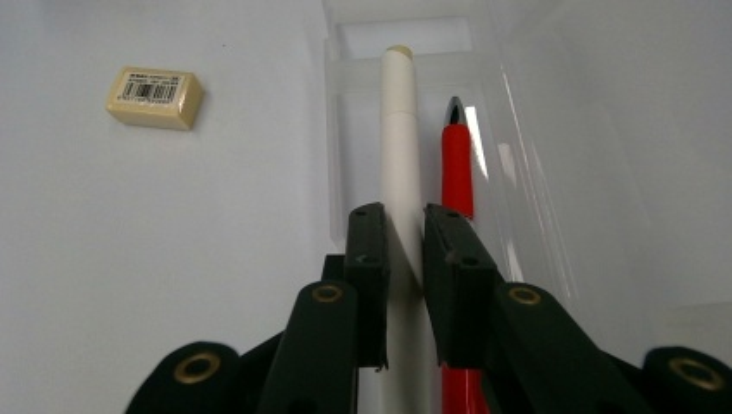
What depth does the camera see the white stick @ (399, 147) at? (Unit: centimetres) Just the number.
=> 10.2
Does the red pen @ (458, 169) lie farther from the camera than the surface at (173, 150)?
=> nope
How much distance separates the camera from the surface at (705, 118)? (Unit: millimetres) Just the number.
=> 154
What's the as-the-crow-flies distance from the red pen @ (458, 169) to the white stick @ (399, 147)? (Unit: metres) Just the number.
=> 0.043
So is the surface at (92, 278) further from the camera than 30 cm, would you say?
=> nope
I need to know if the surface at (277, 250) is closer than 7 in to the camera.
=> yep
